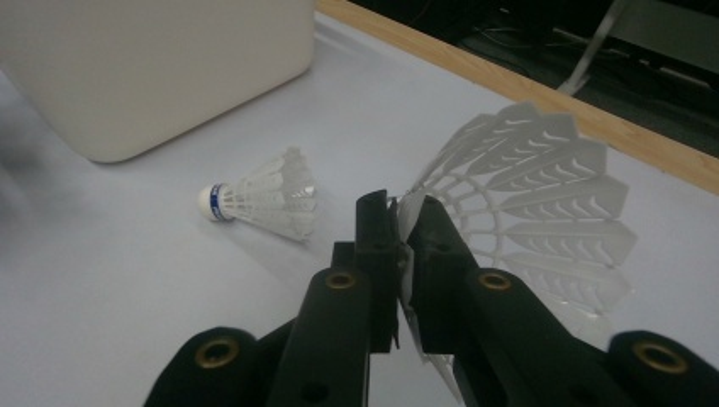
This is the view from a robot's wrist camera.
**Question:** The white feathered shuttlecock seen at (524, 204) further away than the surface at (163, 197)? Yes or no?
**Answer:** No

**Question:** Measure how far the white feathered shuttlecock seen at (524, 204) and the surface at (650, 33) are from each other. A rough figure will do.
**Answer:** Somewhere around 166 centimetres.

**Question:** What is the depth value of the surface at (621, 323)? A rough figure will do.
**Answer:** Estimated at 24 centimetres.

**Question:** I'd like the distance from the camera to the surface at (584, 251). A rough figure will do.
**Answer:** Looks like 15 centimetres.

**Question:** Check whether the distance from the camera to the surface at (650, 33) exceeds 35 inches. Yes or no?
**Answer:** Yes

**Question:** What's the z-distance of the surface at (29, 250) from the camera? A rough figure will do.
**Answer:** About 24 centimetres from the camera.

